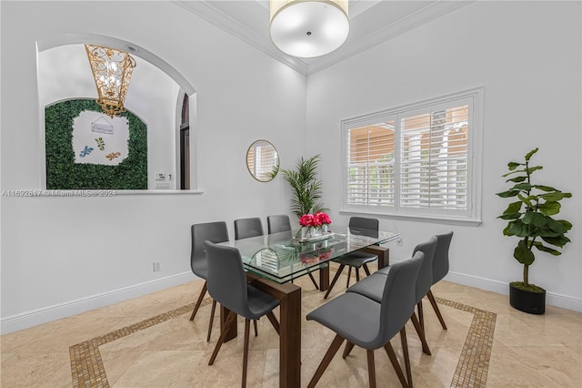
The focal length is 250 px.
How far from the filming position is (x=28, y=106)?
2.20m

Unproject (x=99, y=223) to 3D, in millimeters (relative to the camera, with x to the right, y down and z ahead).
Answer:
(-2030, 313, 2604)

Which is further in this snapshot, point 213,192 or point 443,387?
point 213,192

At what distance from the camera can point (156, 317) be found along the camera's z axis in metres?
2.40

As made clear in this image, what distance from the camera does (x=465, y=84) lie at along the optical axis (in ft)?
10.2

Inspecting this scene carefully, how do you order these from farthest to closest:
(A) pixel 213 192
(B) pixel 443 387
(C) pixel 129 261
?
(A) pixel 213 192
(C) pixel 129 261
(B) pixel 443 387

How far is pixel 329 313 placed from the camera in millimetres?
1506

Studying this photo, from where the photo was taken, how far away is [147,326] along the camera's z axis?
88.1 inches

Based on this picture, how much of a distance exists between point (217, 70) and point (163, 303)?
3123 millimetres

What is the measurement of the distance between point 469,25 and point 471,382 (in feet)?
12.4

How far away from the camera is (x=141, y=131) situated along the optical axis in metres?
4.70

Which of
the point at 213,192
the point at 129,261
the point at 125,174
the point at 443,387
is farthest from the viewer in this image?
the point at 125,174

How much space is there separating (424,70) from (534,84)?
1223 millimetres

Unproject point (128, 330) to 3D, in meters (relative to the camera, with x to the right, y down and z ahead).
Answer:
(-1.44, 1.21, 2.18)

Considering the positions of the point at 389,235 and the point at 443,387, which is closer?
the point at 443,387

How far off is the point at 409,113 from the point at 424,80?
1.49 ft

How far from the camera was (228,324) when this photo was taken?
175cm

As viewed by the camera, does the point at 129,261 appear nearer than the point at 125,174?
Yes

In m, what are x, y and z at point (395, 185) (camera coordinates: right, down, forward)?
(1.61, -0.13, 3.79)

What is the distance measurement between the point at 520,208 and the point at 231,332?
9.85 ft

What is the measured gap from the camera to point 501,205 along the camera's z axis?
2900 millimetres

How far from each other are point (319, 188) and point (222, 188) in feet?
6.27

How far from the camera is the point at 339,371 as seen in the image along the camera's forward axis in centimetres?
169
